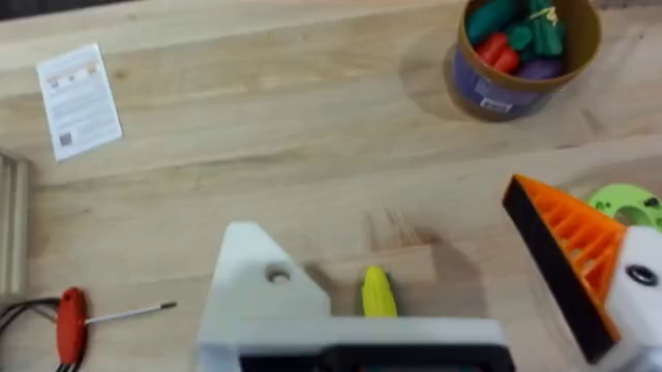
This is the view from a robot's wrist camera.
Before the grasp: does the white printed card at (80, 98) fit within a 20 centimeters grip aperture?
Yes

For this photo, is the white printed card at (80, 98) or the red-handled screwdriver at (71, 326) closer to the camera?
red-handled screwdriver

